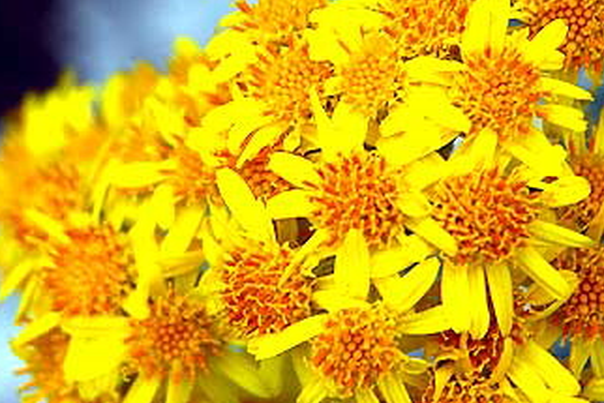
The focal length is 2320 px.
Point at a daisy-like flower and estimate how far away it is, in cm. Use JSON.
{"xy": [490, 89], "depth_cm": 15.6}
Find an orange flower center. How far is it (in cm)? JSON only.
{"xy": [486, 214], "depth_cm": 15.5}
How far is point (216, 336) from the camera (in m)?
0.167
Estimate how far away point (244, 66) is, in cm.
16.2
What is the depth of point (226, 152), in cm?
16.2
